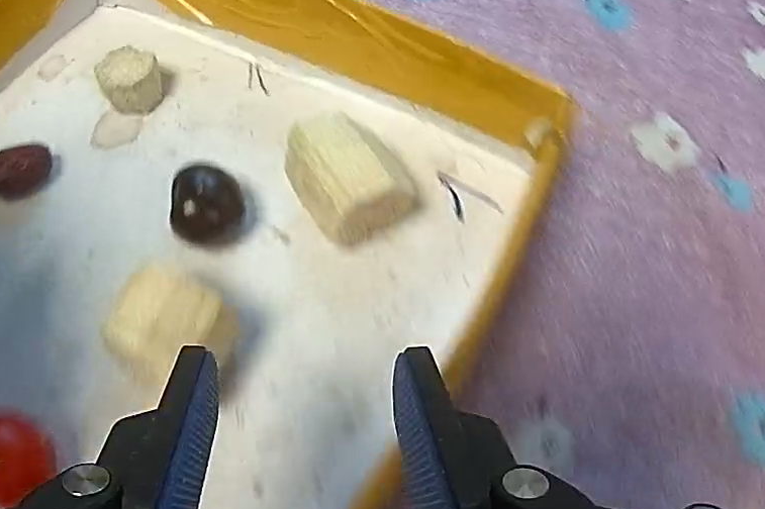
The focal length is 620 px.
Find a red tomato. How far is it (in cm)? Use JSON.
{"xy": [4, 456], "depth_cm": 14.6}
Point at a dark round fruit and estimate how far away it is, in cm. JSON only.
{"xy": [208, 204], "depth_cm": 19.2}
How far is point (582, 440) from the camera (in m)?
0.153
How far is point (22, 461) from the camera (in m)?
0.147
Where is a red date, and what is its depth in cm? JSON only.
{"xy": [16, 169], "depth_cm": 21.7}
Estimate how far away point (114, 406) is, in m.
0.176
